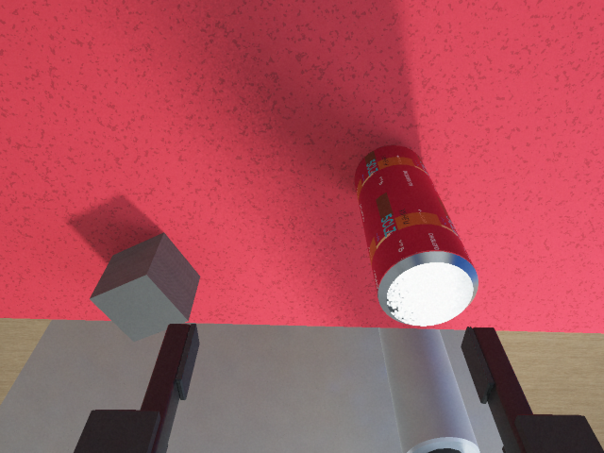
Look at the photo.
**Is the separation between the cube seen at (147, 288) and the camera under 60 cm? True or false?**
true

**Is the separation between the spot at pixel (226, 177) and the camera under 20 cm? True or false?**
false

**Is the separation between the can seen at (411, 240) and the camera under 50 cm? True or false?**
true

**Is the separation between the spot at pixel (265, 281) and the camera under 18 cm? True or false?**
false

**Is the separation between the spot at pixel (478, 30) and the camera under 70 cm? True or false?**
true

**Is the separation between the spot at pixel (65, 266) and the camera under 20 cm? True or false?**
false

